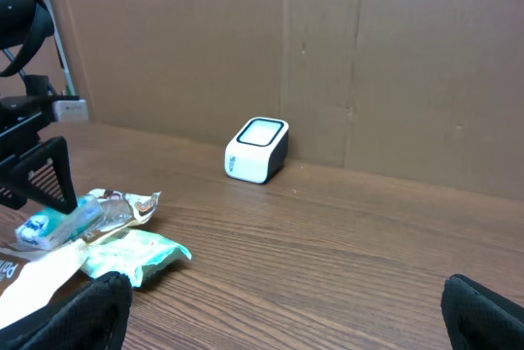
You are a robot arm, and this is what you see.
Which side of the image centre has room free of the teal pack seen at [135, 253], right or left?
[A] right [B] left
[A]
Right or left: which direction should I push the snack bag seen at [27, 272] to widen its gap from the photo's centre line?
[A] left [B] right
[A]
Starting from the middle of the photo, should the arm slide left or right to touch the snack bag seen at [27, 272]?
[A] right [B] left
[B]
